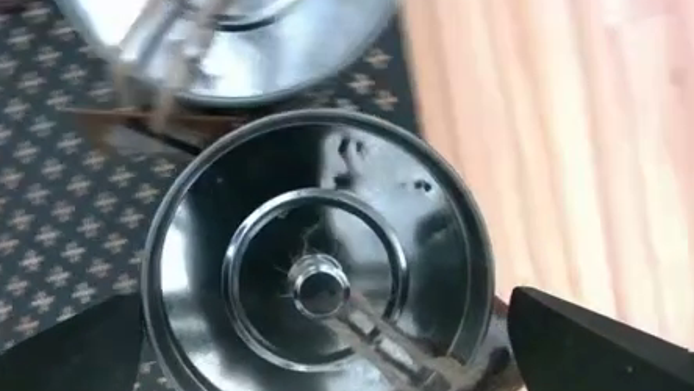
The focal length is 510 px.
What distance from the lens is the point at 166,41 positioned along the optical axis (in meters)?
0.099

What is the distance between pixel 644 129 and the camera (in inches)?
14.67

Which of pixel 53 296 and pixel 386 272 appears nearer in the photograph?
pixel 386 272

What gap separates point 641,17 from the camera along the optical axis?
1.208 ft

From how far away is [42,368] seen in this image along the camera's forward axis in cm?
6.4

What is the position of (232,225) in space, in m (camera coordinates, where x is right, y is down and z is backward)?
(-0.024, 0.006, -0.104)

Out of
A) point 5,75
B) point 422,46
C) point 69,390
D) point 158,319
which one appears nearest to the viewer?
point 69,390

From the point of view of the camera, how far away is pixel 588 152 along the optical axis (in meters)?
0.366

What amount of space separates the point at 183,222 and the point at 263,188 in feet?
0.060

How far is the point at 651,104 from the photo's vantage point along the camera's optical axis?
373mm

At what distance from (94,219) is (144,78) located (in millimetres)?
98

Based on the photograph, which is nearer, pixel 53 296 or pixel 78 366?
pixel 78 366

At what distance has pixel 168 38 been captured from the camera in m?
0.099

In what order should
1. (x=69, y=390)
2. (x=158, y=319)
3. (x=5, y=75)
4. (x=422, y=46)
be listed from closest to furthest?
(x=69, y=390) → (x=158, y=319) → (x=5, y=75) → (x=422, y=46)

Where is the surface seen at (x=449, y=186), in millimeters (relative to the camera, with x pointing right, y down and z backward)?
(21, -2, -109)

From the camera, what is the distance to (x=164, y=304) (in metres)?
0.102

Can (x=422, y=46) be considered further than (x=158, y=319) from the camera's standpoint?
Yes

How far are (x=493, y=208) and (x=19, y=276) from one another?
0.285 metres

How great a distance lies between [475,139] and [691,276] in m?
0.187

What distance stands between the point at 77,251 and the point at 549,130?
30.4 cm

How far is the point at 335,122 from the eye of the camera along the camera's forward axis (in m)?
0.104

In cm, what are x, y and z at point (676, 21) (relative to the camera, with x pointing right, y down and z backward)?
(21.8, -11.6, -37.3)

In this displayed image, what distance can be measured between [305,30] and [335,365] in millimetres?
71
